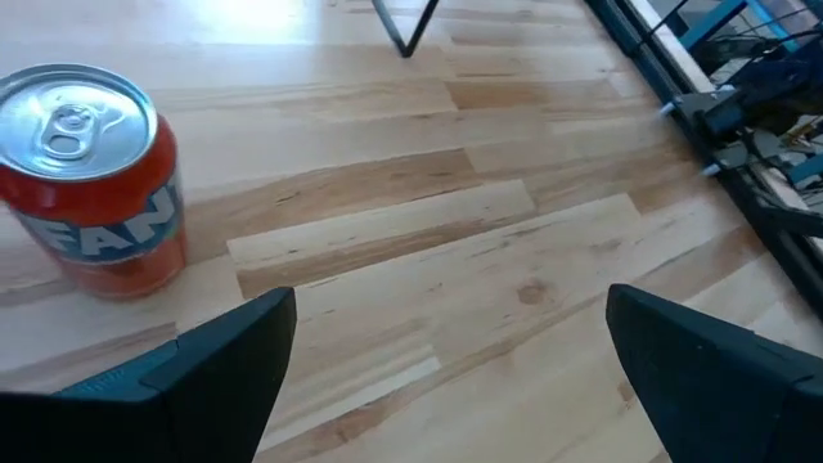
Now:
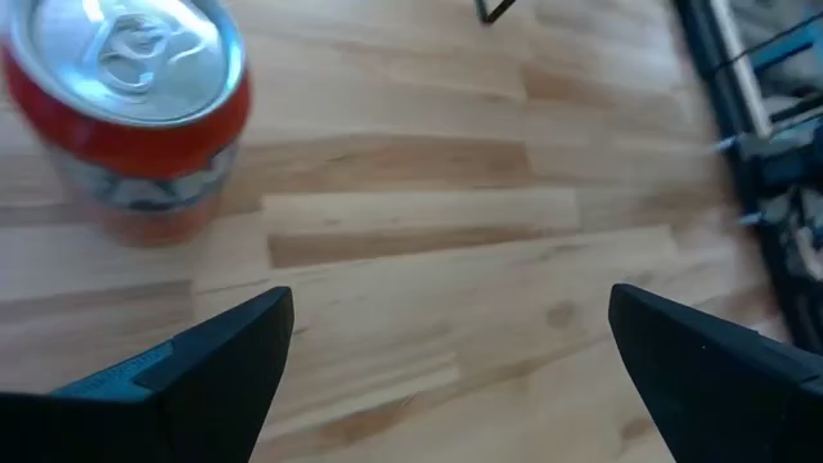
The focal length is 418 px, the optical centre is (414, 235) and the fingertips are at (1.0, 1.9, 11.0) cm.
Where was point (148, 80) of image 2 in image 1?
[84, 147]
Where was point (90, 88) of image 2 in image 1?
[43, 162]
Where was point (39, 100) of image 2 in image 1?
[8, 181]
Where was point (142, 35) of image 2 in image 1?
[72, 118]
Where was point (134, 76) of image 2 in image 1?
[74, 147]
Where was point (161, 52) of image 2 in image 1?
[91, 126]
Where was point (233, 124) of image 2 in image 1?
[162, 167]
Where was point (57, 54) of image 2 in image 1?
[13, 144]
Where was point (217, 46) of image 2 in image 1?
[138, 114]
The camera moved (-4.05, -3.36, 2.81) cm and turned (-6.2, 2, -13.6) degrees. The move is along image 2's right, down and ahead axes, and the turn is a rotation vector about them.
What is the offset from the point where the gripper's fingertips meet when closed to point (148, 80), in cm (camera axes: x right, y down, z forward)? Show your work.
Same point in image 1: (84, 147)
Lens distortion: small
Without the rotation = (84, 147) rotated by (6.2, -2, 13.6) degrees = (84, 12)
Shift in y = 12 - 80 = -68 px
Pixels from centre = 12 - 235 = -223 px
Depth = (focal length * move down - pixels from centre * move ahead) / shift = (418 * (-3.36) - (-223) * 2.81) / (-68) = (-1404.48 - (-626.63)) / (-68) = -777.85 / (-68) = 11.4 cm
Right of the camera ≈ -7.4 cm
Down from the camera ≈ -4.3 cm
From the fingertips = (right, down, depth) - fingertips = (-7.4, -4.3, 11.4) - (1.0, 1.9, 11.0) = (-8.4, -6.2, 0.4) cm
Is that point where the fingertips would close? no
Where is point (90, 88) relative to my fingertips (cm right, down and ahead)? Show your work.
Same point in image 1: (43, 162)
Lens distortion: small
Without the rotation = (43, 162) rotated by (6.2, -2, 13.6) degrees = (37, 17)
Shift in y = 17 - 88 = -71 px
Pixels from centre = 17 - 235 = -218 px
Depth = (focal length * move down - pixels from centre * move ahead) / shift = (418 * (-3.36) - (-218) * 2.81) / (-71) = (-1404.48 - (-612.58)) / (-71) = -791.9 / (-71) = 11.2 cm
Right of the camera = (x - centre x) * depth / focal length = (90 - 414) * 11.2 / 418 = -8.7 cm
Down from the camera = (y - centre y) * depth / focal length = (88 - 235) * 11.2 / 418 = -3.9 cm
From the fingertips = (right, down, depth) - fingertips = (-8.7, -3.9, 11.2) - (1.0, 1.9, 11.0) = (-9.7, -5.8, 0.2) cm
Is that point where the fingertips would close? no
